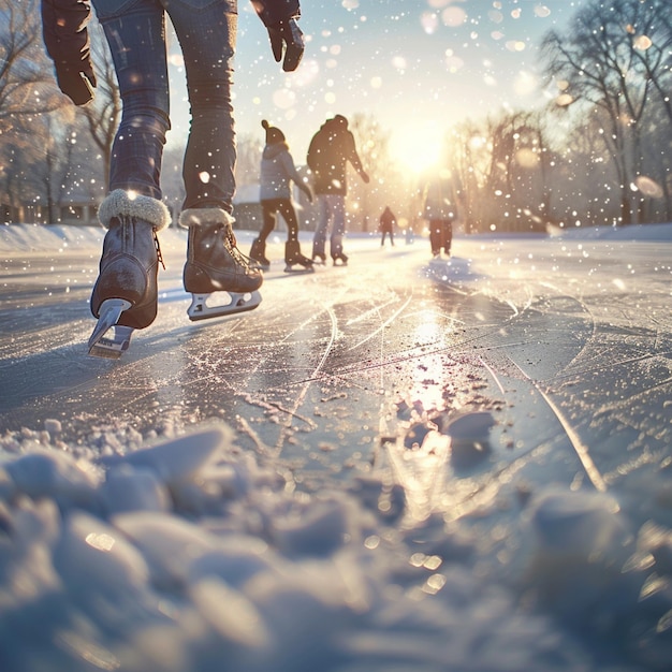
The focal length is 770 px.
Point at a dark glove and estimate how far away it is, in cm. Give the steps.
Position in the image: (289, 43)
Opposite edges: (285, 22), (291, 71)
Apparent size = √((291 - 285)² + (71 - 22)²) = 49 px
Real size ≈ 12.1 cm
Depth = focal length · real size / apparent size = 770 · 12.1 / 49 = 190.1 cm
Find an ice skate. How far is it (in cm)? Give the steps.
Position in the image: (127, 271)
Opposite edges: (112, 356), (137, 195)
Apparent size = √((137 - 112)² + (356 - 195)²) = 163 px
Real size ≈ 32.0 cm
Depth = focal length · real size / apparent size = 770 · 32.0 / 163 = 151.2 cm
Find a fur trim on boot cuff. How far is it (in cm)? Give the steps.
Position in the image: (133, 209)
Opposite edges: (100, 204), (170, 214)
Apparent size = √((170 - 100)² + (214 - 204)²) = 71 px
Real size ≈ 14.1 cm
Depth = focal length · real size / apparent size = 770 · 14.1 / 71 = 152.9 cm
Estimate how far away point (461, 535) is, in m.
0.886
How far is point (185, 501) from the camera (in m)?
0.920
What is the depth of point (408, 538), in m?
0.883
